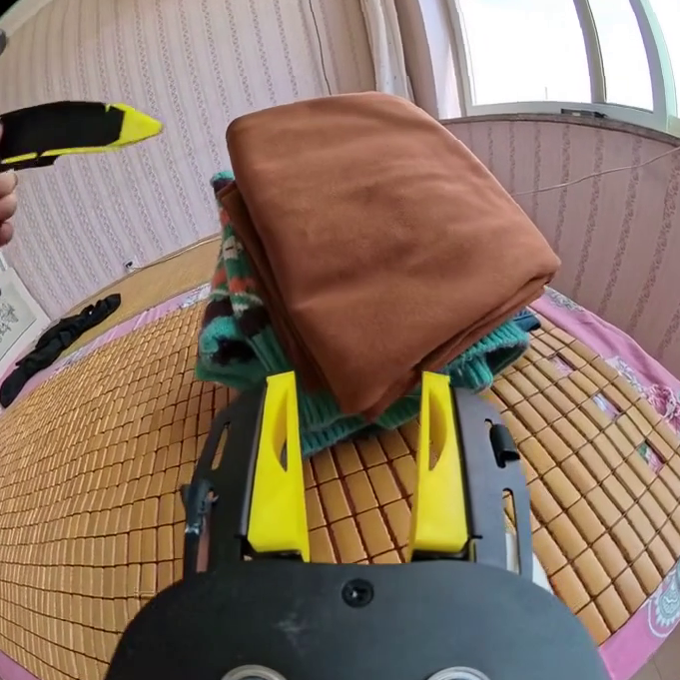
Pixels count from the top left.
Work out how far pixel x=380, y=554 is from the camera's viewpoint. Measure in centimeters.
Its depth is about 16.0 centimeters.
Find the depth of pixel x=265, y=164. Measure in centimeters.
18.4 centimeters from the camera.
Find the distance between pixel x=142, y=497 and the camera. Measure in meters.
About 0.232 meters.
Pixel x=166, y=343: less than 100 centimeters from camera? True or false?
True.
